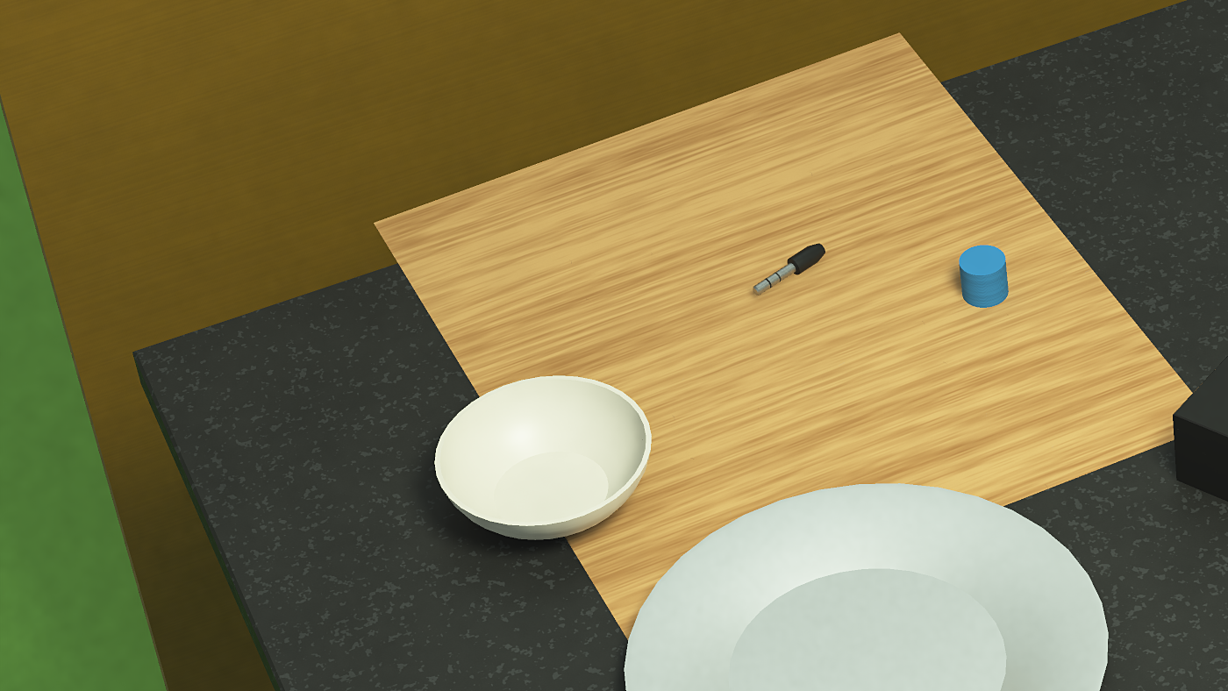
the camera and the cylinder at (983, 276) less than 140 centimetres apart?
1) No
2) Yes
1) No
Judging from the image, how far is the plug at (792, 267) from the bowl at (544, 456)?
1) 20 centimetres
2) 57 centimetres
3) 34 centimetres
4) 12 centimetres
1) 20 centimetres
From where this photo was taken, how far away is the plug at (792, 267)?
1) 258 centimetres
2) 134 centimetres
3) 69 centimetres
1) 258 centimetres
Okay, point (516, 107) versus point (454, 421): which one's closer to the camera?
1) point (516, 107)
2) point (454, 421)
2) point (454, 421)
